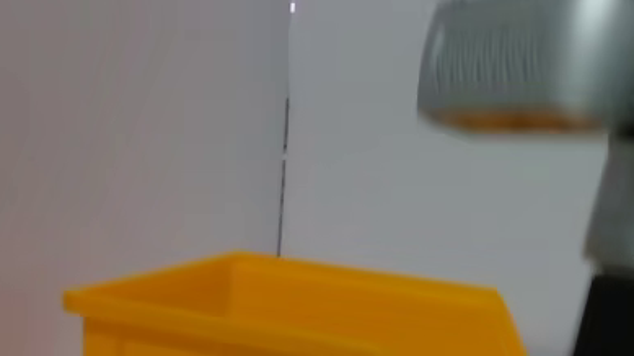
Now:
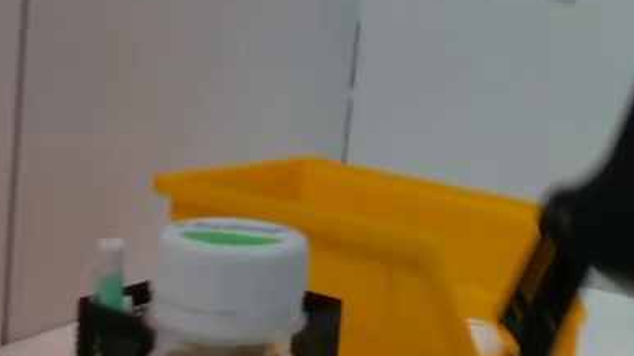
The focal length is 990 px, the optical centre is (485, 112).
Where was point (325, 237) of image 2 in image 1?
[257, 351]
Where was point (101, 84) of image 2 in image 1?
[4, 189]
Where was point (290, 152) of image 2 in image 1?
[220, 241]
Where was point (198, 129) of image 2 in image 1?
[115, 227]
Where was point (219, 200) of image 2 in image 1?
[137, 315]
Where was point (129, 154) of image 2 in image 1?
[39, 262]
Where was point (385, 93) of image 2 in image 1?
[319, 170]
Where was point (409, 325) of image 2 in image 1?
out of view
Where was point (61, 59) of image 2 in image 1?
out of view
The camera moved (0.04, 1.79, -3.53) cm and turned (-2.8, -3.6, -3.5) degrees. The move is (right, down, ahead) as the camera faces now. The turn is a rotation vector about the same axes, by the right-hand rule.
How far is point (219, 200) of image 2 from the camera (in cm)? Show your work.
Same point in image 1: (137, 315)
Lens distortion: small
Corrected for the turn = (137, 315) rotated by (2.8, 3.6, 3.5) degrees = (198, 242)
Disparity in y = 242 - 200 = 42 px
Pixels from centre = 242 - 112 = 130 px
Depth = (focal length * move down - pixels from centre * move ahead) / disparity = (990 * 1.79 - 130 * (-3.53)) / 42 = (1772.1 - (-458.9)) / 42 = 2231 / 42 = 53.1 cm
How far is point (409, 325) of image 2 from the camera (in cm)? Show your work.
Same point in image 1: out of view, so can't triangulate
Depth: about 49.5 cm
